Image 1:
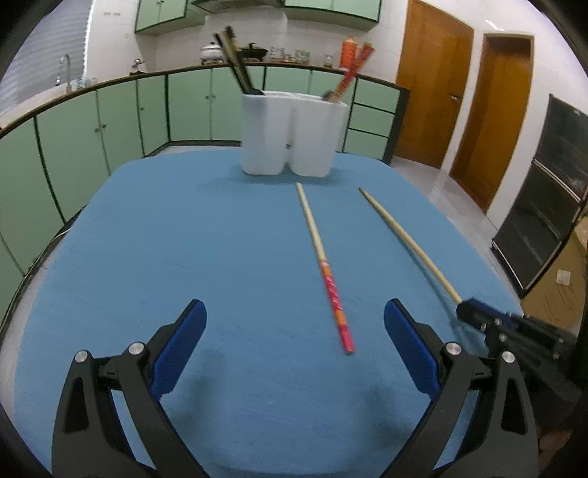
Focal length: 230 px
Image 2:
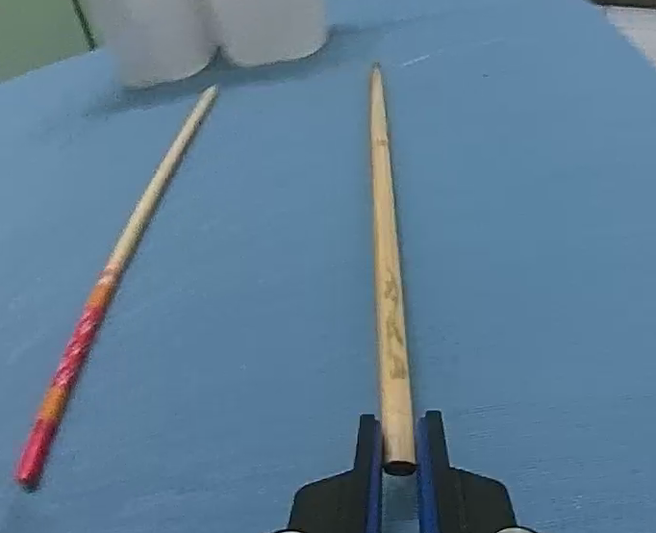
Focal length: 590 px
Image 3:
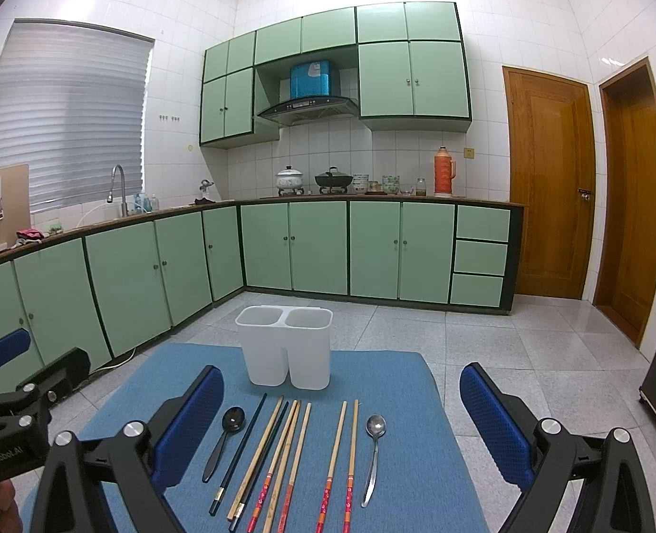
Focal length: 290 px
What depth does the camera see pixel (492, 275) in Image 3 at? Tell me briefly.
Maybe 1732 millimetres.

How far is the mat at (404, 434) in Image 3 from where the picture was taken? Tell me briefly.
Roughly 338 millimetres from the viewpoint.

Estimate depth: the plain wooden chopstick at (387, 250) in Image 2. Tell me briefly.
Estimated at 175 millimetres.

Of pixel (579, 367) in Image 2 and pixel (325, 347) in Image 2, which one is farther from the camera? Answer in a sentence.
The farther one is pixel (325, 347) in Image 2.

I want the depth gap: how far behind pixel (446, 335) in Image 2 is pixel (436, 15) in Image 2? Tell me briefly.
185 millimetres farther.

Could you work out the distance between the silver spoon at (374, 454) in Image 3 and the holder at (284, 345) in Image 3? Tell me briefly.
Around 207 millimetres.

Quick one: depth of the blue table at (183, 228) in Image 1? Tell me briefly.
Close to 217 millimetres.

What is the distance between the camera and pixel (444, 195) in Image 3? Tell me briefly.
Around 1779 millimetres.

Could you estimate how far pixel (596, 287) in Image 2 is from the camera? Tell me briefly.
Close to 160 millimetres.

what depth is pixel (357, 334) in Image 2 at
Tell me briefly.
Depth: 167 millimetres.

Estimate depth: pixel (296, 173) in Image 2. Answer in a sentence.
The camera is 236 millimetres from pixel (296, 173) in Image 2.

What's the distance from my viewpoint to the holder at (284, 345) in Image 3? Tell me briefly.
431 millimetres.

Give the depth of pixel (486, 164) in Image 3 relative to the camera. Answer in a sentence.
I'd estimate 2031 millimetres.

